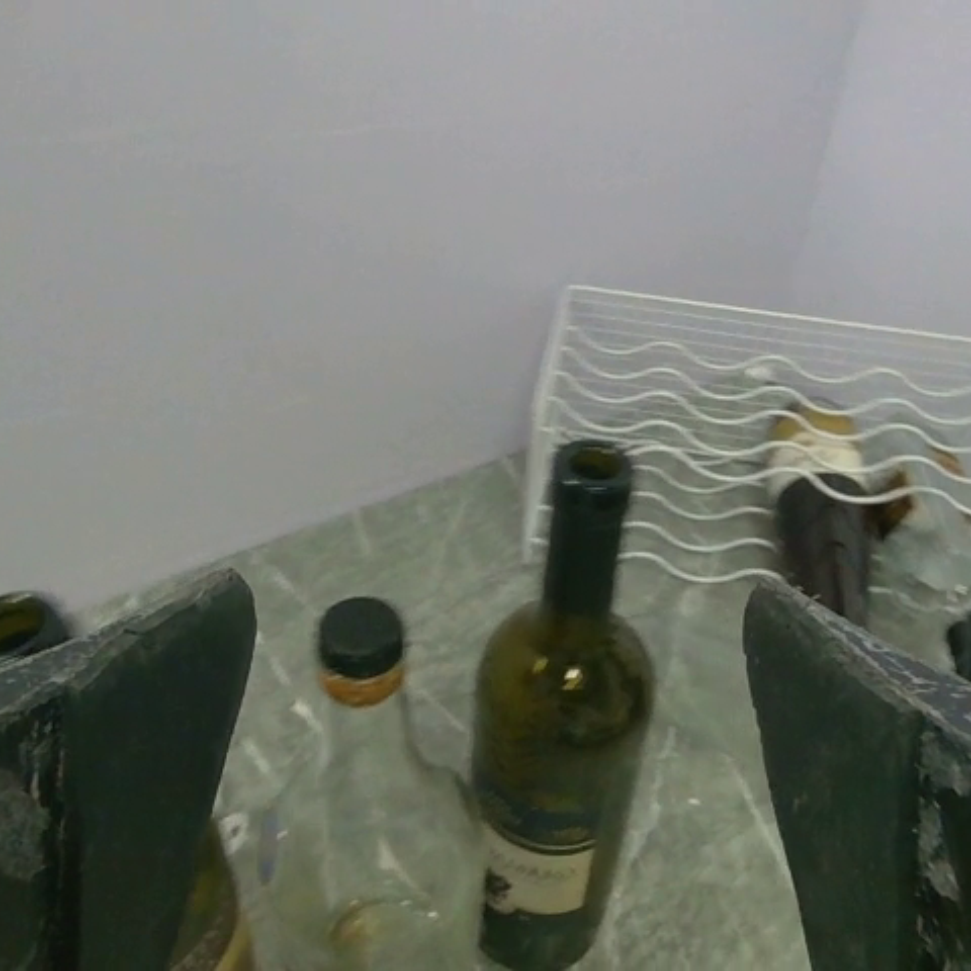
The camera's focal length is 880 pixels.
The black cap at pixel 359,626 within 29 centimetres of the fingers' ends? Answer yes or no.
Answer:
Yes
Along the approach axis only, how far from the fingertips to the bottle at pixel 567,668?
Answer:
About 75 millimetres
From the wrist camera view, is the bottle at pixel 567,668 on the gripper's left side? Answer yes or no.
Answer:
No
